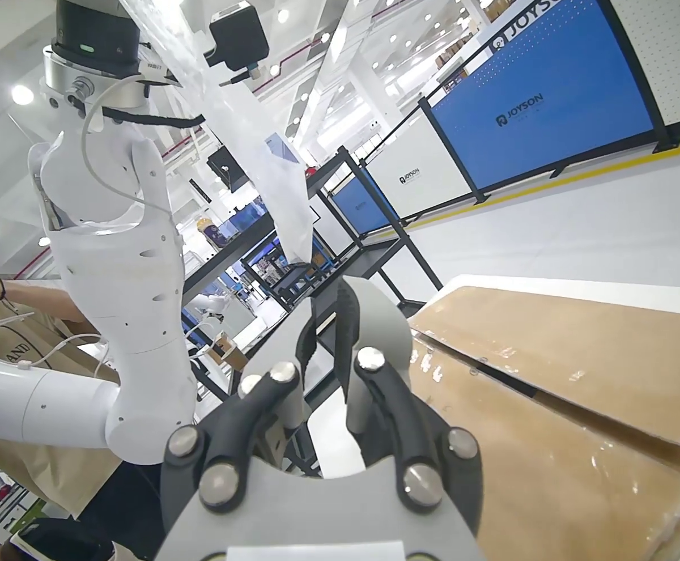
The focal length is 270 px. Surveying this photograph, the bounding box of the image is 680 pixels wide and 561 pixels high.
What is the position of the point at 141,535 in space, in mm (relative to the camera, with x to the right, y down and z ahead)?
(-443, 568, 549)

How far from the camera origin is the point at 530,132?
6.540 feet

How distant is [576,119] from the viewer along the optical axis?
173.6cm

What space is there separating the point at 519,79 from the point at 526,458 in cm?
249.3

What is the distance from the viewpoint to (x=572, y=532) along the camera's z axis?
142mm

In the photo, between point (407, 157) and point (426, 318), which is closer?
point (426, 318)

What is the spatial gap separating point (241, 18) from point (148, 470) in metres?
0.856

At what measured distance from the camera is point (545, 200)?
183.6 centimetres

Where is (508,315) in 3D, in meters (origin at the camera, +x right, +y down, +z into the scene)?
(0.189, 0.043, 0.310)

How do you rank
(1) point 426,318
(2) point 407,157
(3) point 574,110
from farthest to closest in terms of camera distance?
(2) point 407,157, (3) point 574,110, (1) point 426,318

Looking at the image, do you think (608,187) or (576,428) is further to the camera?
(608,187)

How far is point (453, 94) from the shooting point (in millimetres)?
2245

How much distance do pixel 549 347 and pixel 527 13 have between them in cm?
239.9

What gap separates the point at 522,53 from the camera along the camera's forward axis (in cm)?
172.7

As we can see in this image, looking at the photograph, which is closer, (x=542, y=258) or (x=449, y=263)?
(x=542, y=258)

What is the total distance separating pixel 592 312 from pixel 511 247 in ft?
5.433

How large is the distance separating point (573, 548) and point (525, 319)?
0.652 ft

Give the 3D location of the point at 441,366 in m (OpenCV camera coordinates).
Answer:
(0.113, 0.102, 0.313)

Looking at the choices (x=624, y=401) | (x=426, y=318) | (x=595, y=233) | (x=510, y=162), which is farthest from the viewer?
(x=510, y=162)

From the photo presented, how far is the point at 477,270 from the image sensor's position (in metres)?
1.731

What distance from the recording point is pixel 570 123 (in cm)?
177.6

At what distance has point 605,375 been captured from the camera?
0.193 m

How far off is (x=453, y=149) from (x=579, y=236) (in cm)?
154.7
